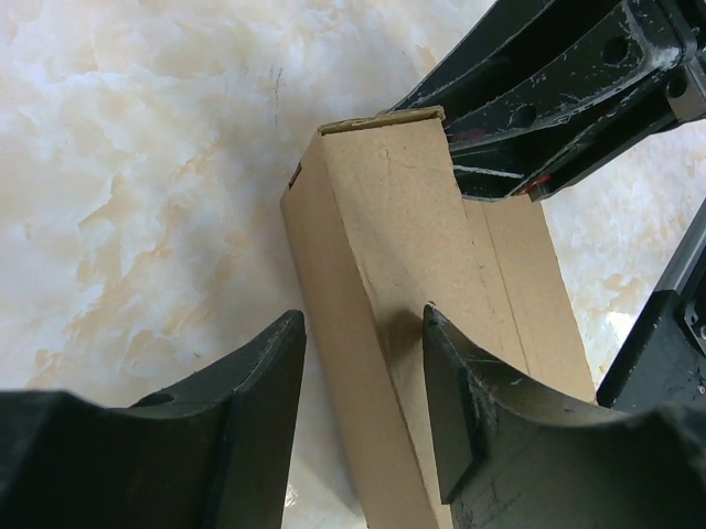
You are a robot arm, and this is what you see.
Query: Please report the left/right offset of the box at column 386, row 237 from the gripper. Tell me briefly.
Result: Maybe 8 mm to the right.
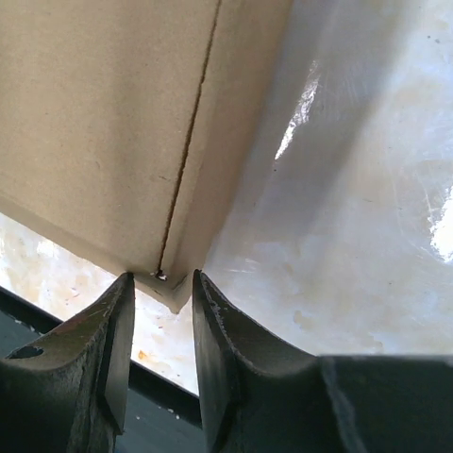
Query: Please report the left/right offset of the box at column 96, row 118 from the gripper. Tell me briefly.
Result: Maybe 22 mm to the left.
